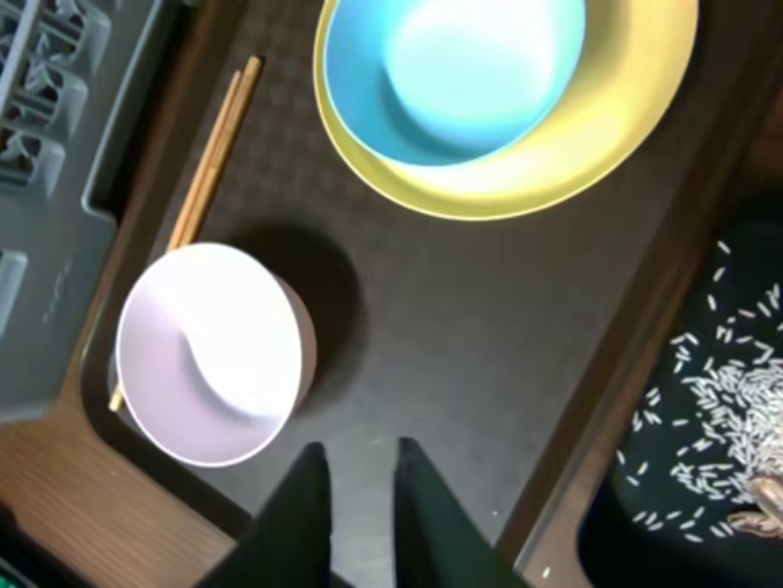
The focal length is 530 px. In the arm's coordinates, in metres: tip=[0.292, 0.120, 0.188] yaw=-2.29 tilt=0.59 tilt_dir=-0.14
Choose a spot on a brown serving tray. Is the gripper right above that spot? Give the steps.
Brown serving tray: at (462, 309)
Going straight down, the gripper lands at: (481, 379)
Gap right in the picture ≈ -0.010 m
Gap up in the picture ≈ 0.037 m
Picture right, in the arm's axes = (cos(yaw), sin(yaw)) = (cos(-2.29), sin(-2.29)) = (-0.659, -0.752)
Picture up, in the arm's axes = (-sin(yaw), cos(yaw)) = (0.752, -0.659)
Move = gap right × picture right + gap up × picture up = -0.010 × (-0.659, -0.752) + 0.037 × (0.752, -0.659) = (0.034, -0.017) m
New position = tip + move = (0.292, 0.120) + (0.034, -0.017) = (0.326, 0.103) m
Distance to move = √(0.034² + (-0.017)²) = 0.038 m
Lined up (within 0.02 m)? 0.038 ≥ 0.02, so no
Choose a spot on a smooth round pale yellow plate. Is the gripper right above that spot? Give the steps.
Smooth round pale yellow plate: at (640, 38)
Going straight down, the gripper lands at: (481, 379)
Gap right in the picture ≈ 0.077 m
Gap up in the picture ≈ 0.163 m
Picture right, in the arm's axes = (cos(yaw), sin(yaw)) = (cos(-2.29), sin(-2.29)) = (-0.659, -0.752)
Picture up, in the arm's axes = (-sin(yaw), cos(yaw)) = (0.752, -0.659)
Move = gap right × picture right + gap up × picture up = 0.077 × (-0.659, -0.752) + 0.163 × (0.752, -0.659) = (0.072, -0.165) m
New position = tip + move = (0.292, 0.120) + (0.072, -0.165) = (0.364, -0.045) m
Distance to move = √(0.072² + (-0.165)²) = 0.180 m
Lined up (within 0.02 m)? 0.180 ≥ 0.02, so no
